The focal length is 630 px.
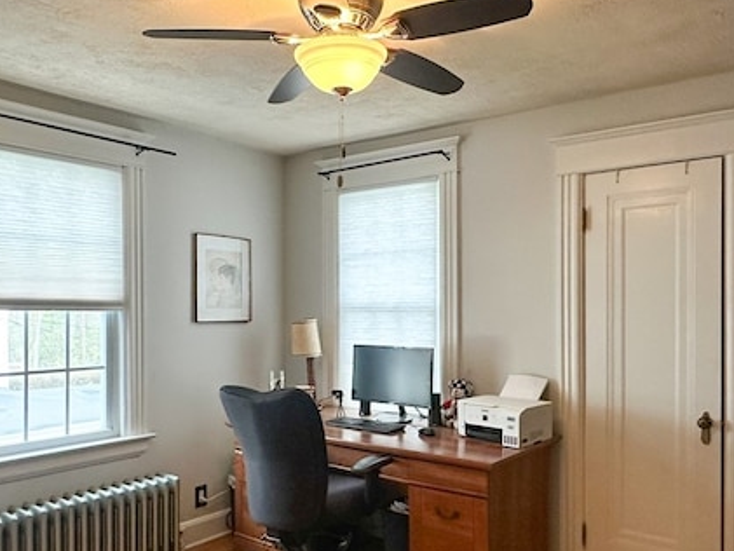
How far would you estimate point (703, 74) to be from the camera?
2817 millimetres

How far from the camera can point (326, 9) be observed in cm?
169

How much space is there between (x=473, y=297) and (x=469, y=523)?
4.24 feet

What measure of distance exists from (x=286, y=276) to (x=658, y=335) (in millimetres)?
2454

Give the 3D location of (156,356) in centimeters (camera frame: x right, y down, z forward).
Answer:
(-120, 47, 357)

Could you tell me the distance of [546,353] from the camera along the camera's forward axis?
10.6ft

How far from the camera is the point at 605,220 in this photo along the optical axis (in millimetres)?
3076

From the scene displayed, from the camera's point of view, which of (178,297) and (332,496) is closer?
(332,496)

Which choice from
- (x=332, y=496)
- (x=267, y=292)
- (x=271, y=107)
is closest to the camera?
(x=332, y=496)

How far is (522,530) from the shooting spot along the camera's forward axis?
2862mm

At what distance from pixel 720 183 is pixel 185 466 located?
3.19 m

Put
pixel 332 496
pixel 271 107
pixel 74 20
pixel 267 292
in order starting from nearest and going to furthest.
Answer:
pixel 74 20
pixel 332 496
pixel 271 107
pixel 267 292

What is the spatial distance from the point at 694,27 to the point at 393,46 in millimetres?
1133

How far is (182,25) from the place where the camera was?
2.34m

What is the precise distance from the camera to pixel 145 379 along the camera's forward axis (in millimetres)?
3493

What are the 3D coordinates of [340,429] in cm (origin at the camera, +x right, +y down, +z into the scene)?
(-14, 82, 328)

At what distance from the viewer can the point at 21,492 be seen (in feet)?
9.70

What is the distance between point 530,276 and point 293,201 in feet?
5.97

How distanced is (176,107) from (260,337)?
1.58m

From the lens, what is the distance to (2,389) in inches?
118

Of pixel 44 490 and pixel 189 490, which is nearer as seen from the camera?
pixel 44 490

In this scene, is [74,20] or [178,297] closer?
[74,20]

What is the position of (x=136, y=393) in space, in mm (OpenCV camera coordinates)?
(-1268, 653, 3441)
